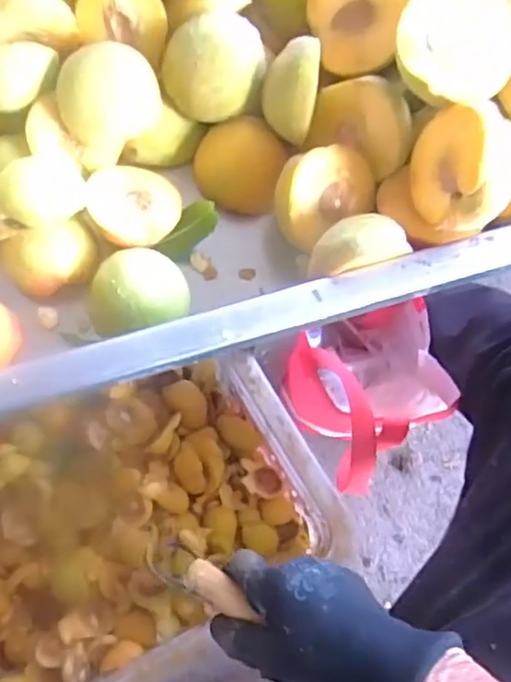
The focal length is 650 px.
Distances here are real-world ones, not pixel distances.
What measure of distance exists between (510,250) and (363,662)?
0.789 feet

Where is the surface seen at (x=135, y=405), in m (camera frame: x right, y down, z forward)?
(-0.105, 0.056, 0.566)

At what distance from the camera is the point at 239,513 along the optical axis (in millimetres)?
545

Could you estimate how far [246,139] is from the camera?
1.333 feet

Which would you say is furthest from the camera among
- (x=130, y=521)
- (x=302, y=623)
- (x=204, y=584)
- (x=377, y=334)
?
(x=377, y=334)

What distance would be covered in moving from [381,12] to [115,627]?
48.0 centimetres

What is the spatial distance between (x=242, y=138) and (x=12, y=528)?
37.7 centimetres

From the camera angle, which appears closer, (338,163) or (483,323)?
(338,163)

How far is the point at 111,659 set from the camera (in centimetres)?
50.4

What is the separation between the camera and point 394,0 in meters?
0.389

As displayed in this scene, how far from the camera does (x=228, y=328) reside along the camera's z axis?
34.6cm

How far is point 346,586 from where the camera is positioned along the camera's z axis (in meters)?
0.398

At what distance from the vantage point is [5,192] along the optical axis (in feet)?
1.174

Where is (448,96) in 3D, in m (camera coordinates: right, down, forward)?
(0.105, -0.132, 0.368)

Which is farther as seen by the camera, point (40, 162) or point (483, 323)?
point (483, 323)

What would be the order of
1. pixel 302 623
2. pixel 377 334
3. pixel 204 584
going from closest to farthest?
pixel 302 623 → pixel 204 584 → pixel 377 334

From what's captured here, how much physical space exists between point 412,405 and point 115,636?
351mm

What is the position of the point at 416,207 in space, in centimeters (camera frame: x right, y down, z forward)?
(9.3, -7.7, 38.8)

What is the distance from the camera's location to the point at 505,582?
0.390m

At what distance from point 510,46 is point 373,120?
7.9 cm

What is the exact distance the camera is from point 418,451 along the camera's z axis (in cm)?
79.9

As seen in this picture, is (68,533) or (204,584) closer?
(204,584)
